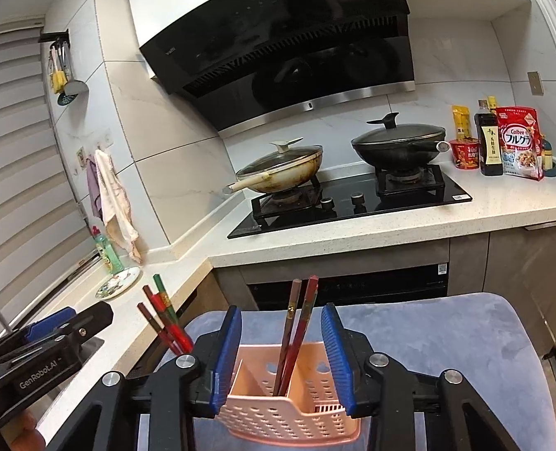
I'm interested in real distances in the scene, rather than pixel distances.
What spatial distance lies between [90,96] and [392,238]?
1.06 m

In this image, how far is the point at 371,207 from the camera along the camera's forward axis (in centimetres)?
69.1

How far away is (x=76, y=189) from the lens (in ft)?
2.79

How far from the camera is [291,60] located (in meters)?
0.81

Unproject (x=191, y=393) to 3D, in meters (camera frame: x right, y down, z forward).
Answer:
(-0.028, 0.052, 0.064)

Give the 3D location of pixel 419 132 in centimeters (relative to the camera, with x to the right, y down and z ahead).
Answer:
(40.0, -27.6, 61.8)

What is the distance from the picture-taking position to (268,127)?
112.0 centimetres

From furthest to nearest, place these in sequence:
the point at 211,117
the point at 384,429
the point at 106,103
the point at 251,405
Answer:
1. the point at 211,117
2. the point at 106,103
3. the point at 251,405
4. the point at 384,429

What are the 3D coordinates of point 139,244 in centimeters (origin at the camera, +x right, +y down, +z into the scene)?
(-50.8, 6.1, 84.3)

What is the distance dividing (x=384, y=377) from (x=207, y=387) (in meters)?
0.06

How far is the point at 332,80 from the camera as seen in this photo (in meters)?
0.86

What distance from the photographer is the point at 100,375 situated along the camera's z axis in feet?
1.18

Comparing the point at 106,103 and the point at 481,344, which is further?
the point at 106,103

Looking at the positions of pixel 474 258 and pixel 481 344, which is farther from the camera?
pixel 474 258

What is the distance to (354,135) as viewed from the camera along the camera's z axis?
102.8 cm

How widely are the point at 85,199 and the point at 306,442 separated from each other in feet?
3.68

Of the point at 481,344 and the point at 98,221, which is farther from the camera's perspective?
the point at 98,221

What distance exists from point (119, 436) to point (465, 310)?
18.91 inches

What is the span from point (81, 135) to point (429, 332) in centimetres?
118.7

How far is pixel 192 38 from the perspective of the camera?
2.168 feet

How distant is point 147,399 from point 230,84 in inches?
41.75

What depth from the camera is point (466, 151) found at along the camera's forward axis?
737 mm

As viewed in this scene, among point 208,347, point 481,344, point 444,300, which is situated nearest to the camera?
point 208,347
